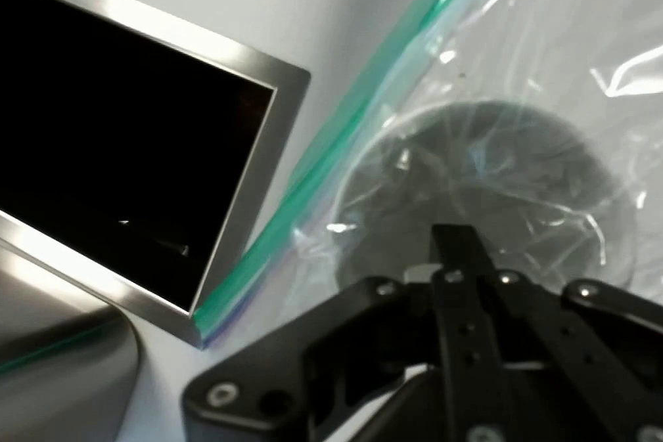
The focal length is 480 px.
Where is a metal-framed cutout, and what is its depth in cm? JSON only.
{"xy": [119, 114], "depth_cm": 31.3}
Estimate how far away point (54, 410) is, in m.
0.258
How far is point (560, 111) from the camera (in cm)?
24.9
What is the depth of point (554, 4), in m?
0.248
